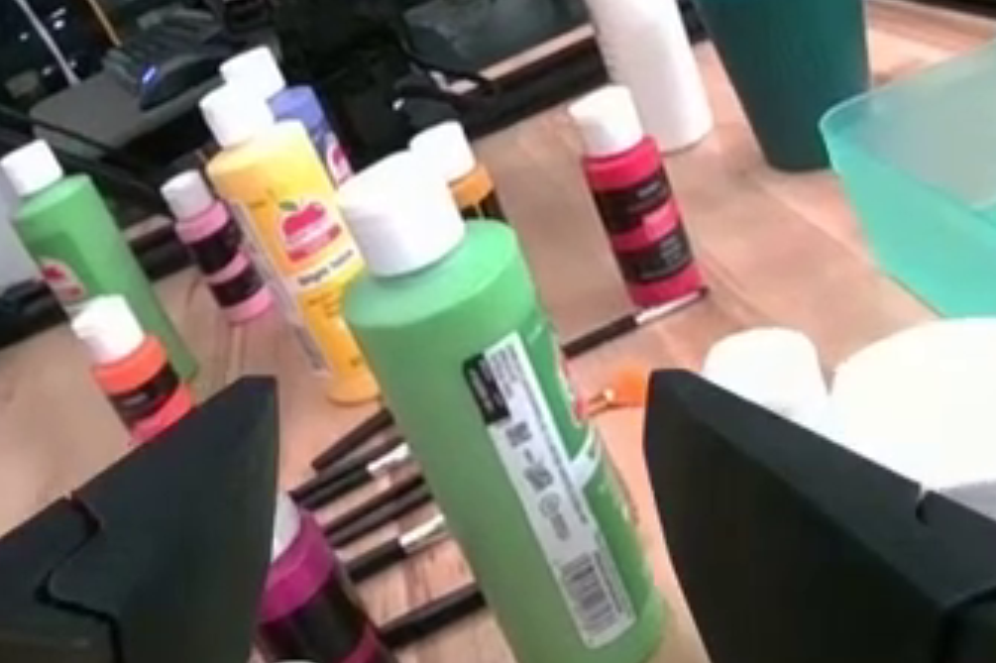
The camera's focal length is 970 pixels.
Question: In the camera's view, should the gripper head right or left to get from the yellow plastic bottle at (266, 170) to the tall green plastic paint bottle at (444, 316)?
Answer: right

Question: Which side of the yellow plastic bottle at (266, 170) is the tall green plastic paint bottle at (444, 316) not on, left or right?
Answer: left

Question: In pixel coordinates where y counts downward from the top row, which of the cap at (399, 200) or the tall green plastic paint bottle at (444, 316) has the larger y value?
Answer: the tall green plastic paint bottle

